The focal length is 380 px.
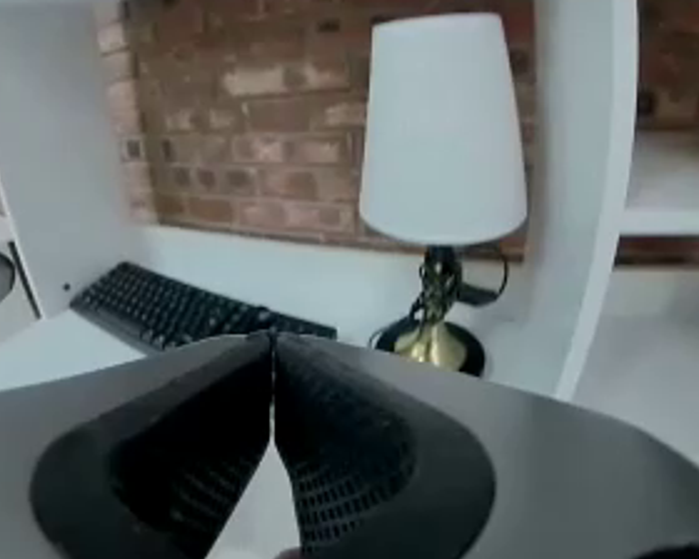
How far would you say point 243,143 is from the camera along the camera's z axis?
59.0 cm

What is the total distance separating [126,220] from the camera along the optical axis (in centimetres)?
65.6

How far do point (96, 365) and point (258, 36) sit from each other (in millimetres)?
543

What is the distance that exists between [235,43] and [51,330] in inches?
22.04

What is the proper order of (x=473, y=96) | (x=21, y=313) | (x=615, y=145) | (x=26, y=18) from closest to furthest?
(x=615, y=145)
(x=473, y=96)
(x=26, y=18)
(x=21, y=313)

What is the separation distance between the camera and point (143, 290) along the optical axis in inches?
22.20

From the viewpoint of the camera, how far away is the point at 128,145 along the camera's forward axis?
666 mm

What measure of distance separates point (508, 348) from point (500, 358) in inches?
0.80

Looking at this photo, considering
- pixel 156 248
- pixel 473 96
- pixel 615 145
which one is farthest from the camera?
pixel 156 248

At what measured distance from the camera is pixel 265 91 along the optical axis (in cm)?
52.7

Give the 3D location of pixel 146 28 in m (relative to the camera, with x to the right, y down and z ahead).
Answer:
(-0.366, -0.440, 0.510)

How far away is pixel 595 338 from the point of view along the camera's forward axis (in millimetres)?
495

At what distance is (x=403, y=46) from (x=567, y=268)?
0.22 meters

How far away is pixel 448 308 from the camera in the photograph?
1.389 feet

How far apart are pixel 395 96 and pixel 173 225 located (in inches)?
24.57

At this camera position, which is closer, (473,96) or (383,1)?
(473,96)

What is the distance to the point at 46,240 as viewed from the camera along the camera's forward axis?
19.53 inches

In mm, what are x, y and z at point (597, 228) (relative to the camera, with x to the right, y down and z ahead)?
(162, -24, 232)

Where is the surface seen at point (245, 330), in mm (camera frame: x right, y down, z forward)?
(-131, 70, 491)

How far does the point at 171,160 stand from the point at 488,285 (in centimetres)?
59.7

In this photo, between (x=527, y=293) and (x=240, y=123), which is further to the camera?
(x=240, y=123)

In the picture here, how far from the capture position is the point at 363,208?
1.149 ft

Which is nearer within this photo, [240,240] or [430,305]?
[430,305]
